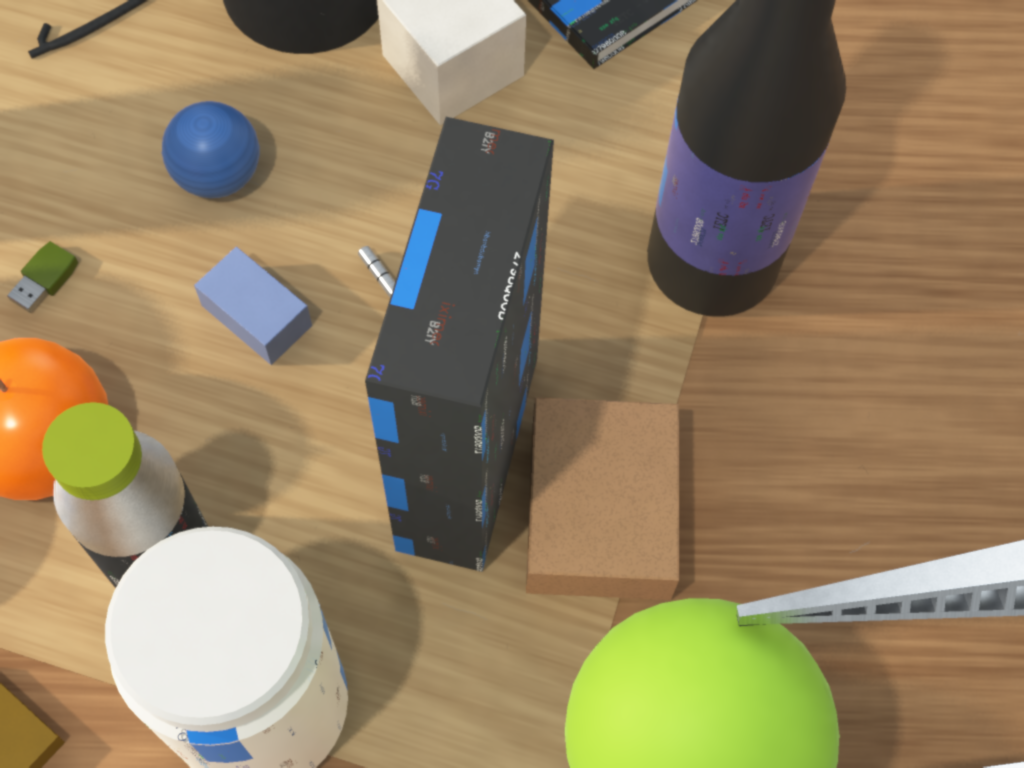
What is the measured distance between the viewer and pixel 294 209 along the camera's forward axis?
27.51 inches

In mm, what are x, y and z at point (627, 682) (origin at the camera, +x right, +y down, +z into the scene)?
(34, 87, 451)

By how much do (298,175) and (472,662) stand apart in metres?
0.24

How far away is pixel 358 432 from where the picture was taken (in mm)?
656

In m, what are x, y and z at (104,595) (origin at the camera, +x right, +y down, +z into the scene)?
(-0.166, 0.086, 0.626)

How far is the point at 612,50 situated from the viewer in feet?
2.41

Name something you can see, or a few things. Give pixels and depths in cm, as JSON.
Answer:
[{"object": "ball", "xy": [210, 149], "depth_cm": 66.5}, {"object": "bottle", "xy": [115, 487], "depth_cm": 51.0}]

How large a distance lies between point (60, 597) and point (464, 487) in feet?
0.64

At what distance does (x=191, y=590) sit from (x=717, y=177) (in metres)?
0.25

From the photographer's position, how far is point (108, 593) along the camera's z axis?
62.7 centimetres

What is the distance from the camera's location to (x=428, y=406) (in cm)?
47.9

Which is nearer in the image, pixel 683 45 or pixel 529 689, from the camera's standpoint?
pixel 529 689

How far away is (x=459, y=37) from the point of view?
679 mm

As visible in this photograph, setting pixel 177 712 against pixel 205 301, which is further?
pixel 205 301

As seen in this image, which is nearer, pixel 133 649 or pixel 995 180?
pixel 133 649

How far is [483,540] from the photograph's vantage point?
599 mm

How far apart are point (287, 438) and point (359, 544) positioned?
57 millimetres

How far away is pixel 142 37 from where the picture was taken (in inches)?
28.92
